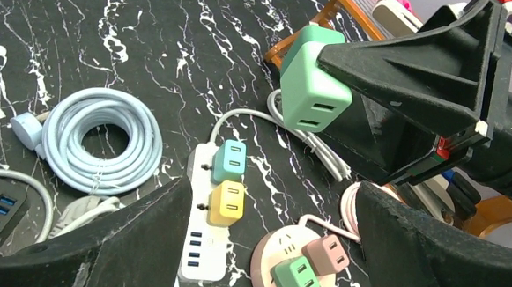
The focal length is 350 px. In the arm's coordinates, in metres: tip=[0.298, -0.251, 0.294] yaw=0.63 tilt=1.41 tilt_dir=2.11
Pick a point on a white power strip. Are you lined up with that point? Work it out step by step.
White power strip: at (204, 253)
Going straight down, the gripper lands at: (141, 276)
Error right in the picture: about 0.055 m
Error up in the picture: about 0.025 m
Picture right, in the arm's axes = (cos(yaw), sin(yaw)) = (cos(0.63), sin(0.63)) = (0.808, 0.589)
Picture up, in the arm's axes = (-sin(yaw), cos(yaw)) = (-0.589, 0.808)
Move = error right * picture right + error up * picture up = 0.055 * (0.808, 0.589) + 0.025 * (-0.589, 0.808) = (0.030, 0.053) m
Target = tip + move = (0.298, -0.251) + (0.030, 0.053) = (0.328, -0.198) m
Distance to move = sqrt(0.030^2 + 0.053^2) = 0.061 m
Lined up (within 0.02 m)? 0.061 >= 0.02, so no
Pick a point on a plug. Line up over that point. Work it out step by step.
Plug: at (326, 253)
Going straight down, the gripper lands at: (141, 276)
Error right in the picture: about 0.185 m
Error up in the picture: about 0.031 m
Picture right, in the arm's axes = (cos(yaw), sin(yaw)) = (cos(0.63), sin(0.63)) = (0.808, 0.589)
Picture up, in the arm's axes = (-sin(yaw), cos(yaw)) = (-0.589, 0.808)
Move = error right * picture right + error up * picture up = 0.185 * (0.808, 0.589) + 0.031 * (-0.589, 0.808) = (0.131, 0.134) m
Target = tip + move = (0.298, -0.251) + (0.131, 0.134) = (0.429, -0.117) m
Distance to move = sqrt(0.131^2 + 0.134^2) = 0.187 m
Already lined up (within 0.02 m)? 0.187 >= 0.02, so no
